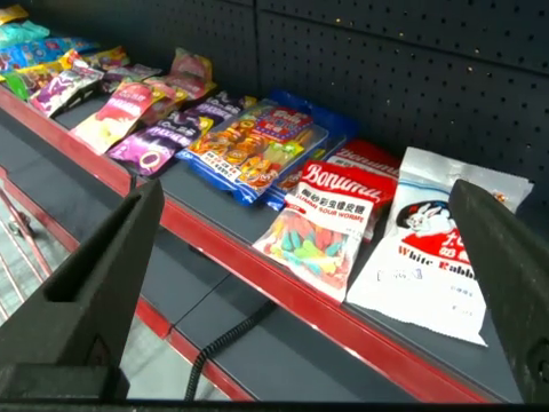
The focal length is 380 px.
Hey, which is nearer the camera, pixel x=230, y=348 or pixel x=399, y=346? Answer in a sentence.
Looking at pixel x=230, y=348 and pixel x=399, y=346, the camera sits closer to pixel x=399, y=346.
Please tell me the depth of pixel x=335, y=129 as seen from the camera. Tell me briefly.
The distance between the lens and pixel x=335, y=129 is 60.4 cm.
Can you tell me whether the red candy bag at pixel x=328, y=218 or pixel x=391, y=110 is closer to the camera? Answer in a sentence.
Between the red candy bag at pixel x=328, y=218 and pixel x=391, y=110, the one that comes first in depth is the red candy bag at pixel x=328, y=218.
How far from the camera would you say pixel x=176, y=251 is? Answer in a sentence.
The estimated depth of pixel x=176, y=251 from the camera is 97.1 cm.
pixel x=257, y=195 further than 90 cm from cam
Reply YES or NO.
NO.
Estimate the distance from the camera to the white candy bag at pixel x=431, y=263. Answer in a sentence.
The distance between the camera and the white candy bag at pixel x=431, y=263 comes out to 40.6 cm.
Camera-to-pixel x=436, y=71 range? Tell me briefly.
Pixel x=436, y=71 has a depth from the camera of 49.8 cm.
